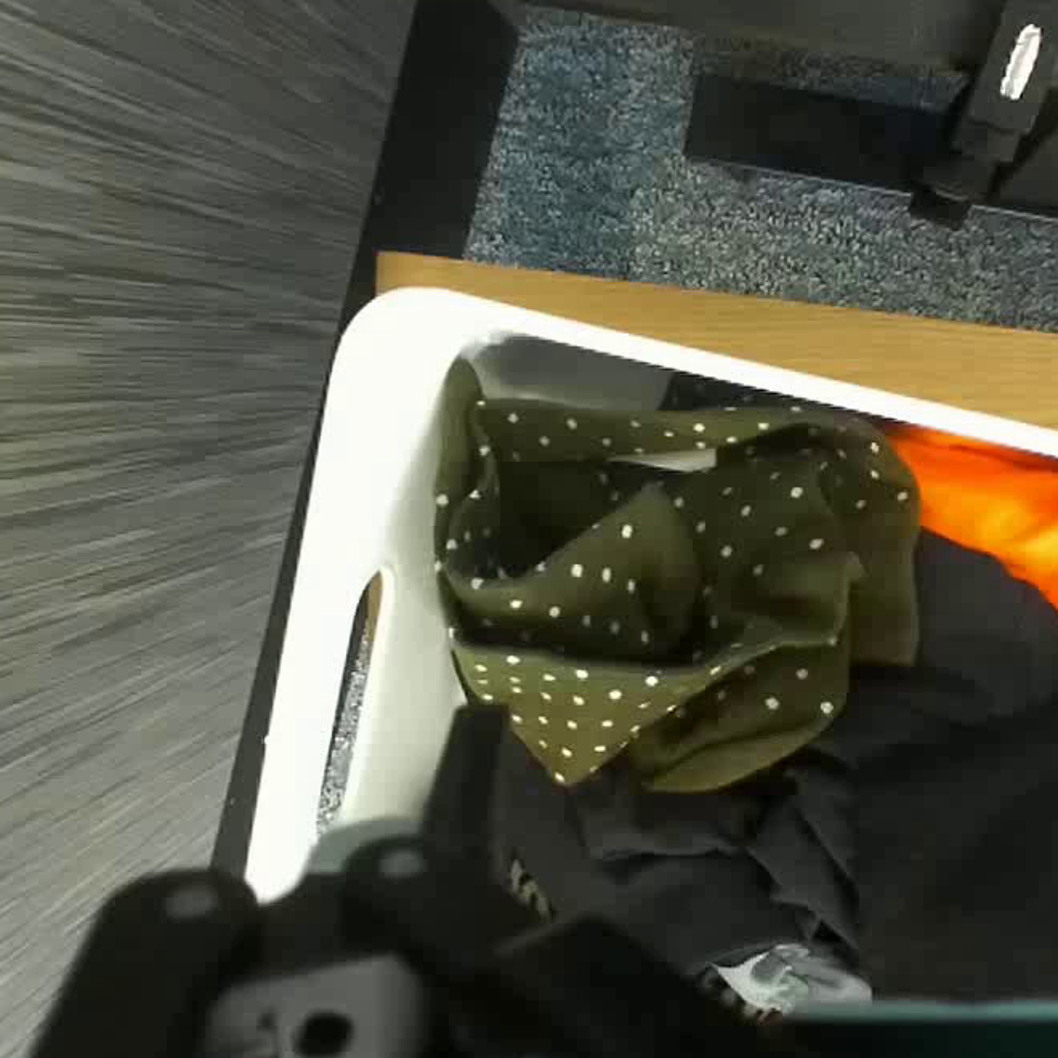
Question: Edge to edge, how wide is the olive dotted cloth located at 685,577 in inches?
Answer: about 6.5 inches

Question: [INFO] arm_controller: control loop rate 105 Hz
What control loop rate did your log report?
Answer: 105 Hz

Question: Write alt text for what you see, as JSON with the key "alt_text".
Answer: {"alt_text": "A dark gripper over a white basket holding an olive polka-dot cloth, dark garments and a bright orange fabric."}

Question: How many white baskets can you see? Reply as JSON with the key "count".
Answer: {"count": 1}

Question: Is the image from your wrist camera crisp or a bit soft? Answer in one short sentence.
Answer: The image is a bit soft, with little fine detail in the fabrics.

